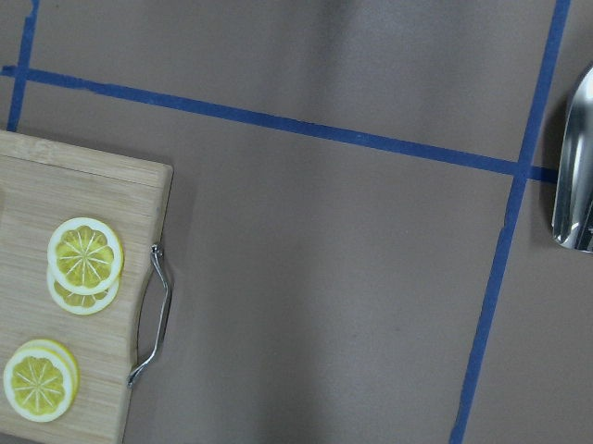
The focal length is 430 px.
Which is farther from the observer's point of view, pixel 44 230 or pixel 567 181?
pixel 44 230

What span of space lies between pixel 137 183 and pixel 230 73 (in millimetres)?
111

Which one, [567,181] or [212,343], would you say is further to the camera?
[212,343]

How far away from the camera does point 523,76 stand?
31.6 centimetres

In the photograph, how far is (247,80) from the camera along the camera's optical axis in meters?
0.33

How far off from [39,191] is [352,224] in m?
0.25

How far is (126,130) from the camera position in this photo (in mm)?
343

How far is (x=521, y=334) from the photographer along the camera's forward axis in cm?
32.6

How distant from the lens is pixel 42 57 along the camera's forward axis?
34.6cm

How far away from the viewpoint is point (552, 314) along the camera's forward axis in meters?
0.32

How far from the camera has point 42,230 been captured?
1.099ft

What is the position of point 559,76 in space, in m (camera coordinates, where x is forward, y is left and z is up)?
(0.314, -0.192, 0.106)

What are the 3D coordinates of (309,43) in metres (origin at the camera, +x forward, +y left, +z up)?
(0.328, -0.009, 0.135)

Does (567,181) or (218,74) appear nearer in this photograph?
(567,181)

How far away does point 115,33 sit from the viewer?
34.0cm

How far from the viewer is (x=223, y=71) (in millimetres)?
334

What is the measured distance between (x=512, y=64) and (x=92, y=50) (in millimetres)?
325

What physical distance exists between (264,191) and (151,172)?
0.09 metres

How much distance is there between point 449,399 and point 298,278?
15.0 centimetres

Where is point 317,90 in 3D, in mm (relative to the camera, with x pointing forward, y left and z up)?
(329, -15, 100)

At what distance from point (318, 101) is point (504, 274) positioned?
7.62 inches
